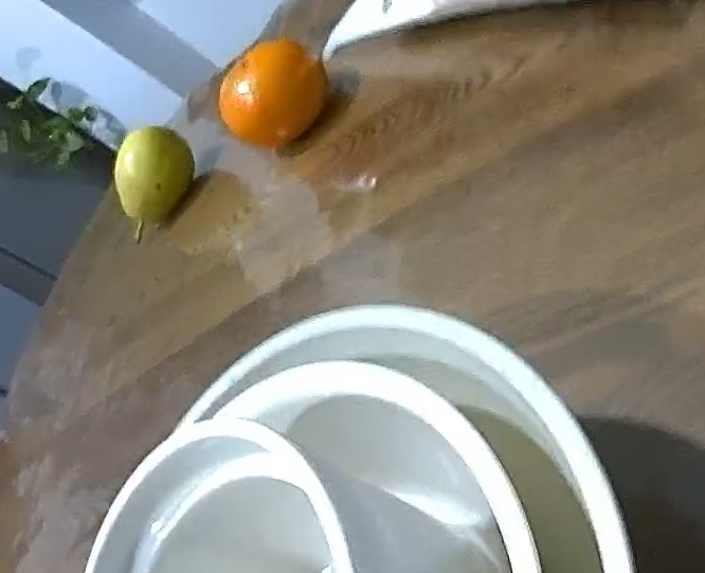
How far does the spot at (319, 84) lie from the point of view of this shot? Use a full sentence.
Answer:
The camera is separated from the spot at (319, 84) by 31.9 centimetres.
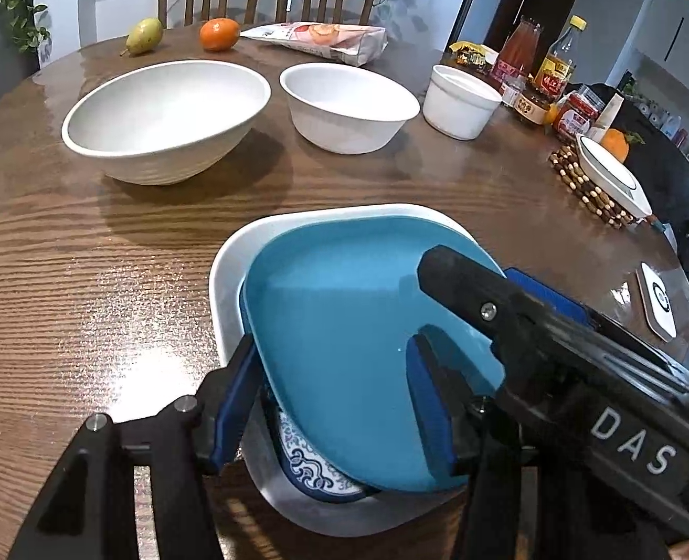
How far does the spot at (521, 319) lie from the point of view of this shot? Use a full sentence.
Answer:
The camera is separated from the spot at (521, 319) by 6.8 centimetres.
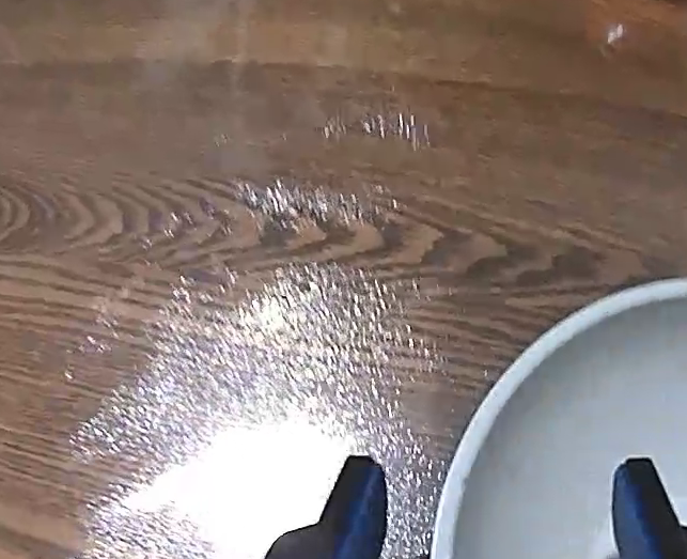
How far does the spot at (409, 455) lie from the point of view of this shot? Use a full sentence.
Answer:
The camera is separated from the spot at (409, 455) by 17.7 centimetres.
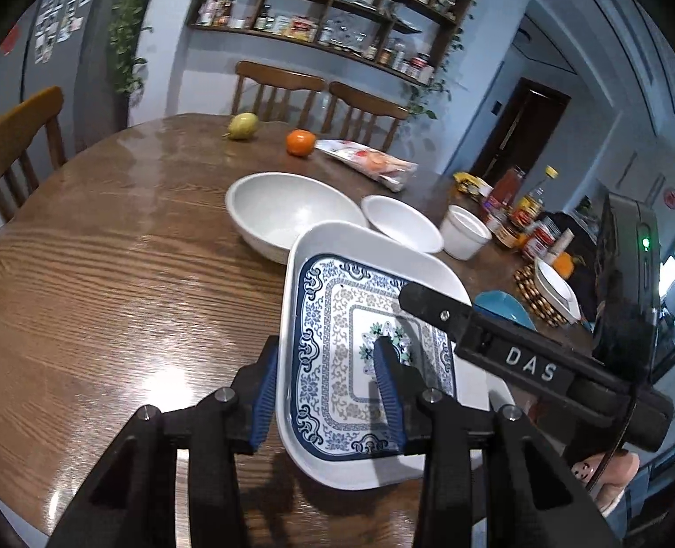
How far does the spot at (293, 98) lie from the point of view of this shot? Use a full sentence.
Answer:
The camera is separated from the spot at (293, 98) by 112.7 centimetres.
